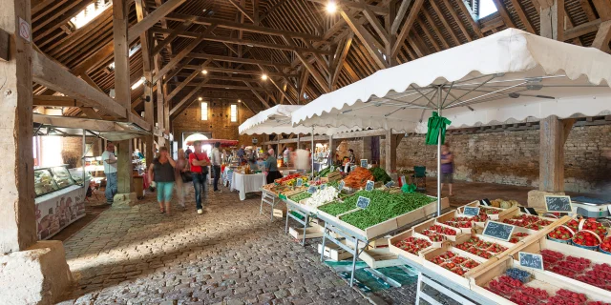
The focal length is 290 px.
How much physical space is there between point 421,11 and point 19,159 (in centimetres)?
883

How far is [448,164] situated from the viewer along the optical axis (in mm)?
7512

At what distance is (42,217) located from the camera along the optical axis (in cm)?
464

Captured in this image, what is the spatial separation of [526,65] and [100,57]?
8663 millimetres

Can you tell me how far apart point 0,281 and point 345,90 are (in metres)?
3.75

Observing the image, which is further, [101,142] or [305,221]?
[101,142]

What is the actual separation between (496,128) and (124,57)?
1209cm

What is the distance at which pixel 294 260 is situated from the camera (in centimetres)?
391

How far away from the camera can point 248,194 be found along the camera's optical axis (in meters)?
9.52

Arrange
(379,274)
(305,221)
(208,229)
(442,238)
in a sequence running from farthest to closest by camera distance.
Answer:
(208,229) → (305,221) → (379,274) → (442,238)

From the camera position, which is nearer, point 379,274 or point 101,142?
point 379,274

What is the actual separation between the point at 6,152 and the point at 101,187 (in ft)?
36.4

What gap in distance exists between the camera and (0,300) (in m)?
2.60

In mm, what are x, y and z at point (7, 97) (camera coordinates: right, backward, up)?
(-2685, -2578, 494)

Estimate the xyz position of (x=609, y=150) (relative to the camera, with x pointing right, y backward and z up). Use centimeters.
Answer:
(862, -812, 7)

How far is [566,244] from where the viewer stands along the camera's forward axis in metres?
2.35

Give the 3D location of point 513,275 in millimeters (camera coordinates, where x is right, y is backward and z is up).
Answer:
(1512, -2086, -900)

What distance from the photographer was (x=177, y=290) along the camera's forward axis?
310 cm

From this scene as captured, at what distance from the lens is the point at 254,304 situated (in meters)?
2.81

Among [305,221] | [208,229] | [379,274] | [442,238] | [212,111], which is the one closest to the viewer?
[442,238]

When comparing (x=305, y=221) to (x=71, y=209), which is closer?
(x=305, y=221)

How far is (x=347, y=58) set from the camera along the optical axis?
37.9 ft

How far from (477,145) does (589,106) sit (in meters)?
9.16
